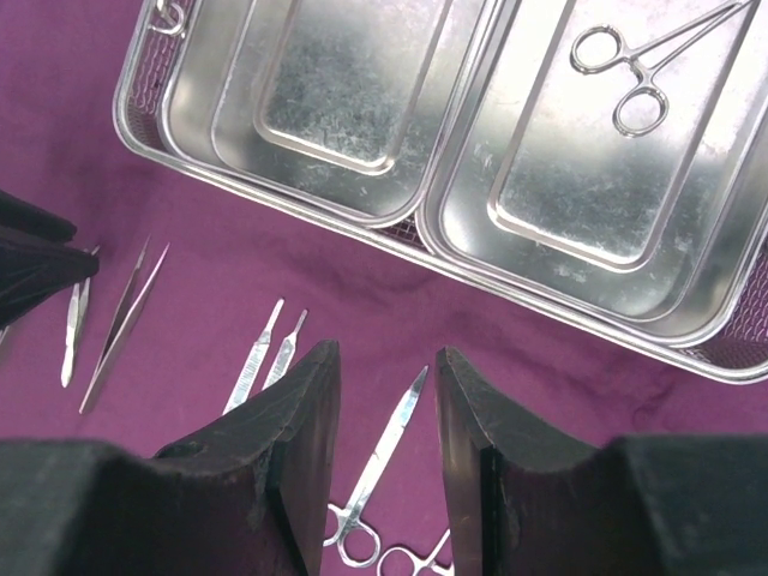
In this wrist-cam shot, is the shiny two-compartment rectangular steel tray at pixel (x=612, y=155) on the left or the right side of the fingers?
right

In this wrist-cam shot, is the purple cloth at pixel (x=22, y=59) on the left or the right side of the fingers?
left

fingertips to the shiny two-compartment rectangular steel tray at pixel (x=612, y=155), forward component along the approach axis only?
~16.2 centimetres

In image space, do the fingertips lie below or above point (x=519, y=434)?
above

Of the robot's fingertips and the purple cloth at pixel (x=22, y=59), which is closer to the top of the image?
the purple cloth at pixel (x=22, y=59)

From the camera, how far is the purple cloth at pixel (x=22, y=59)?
~35.5 centimetres

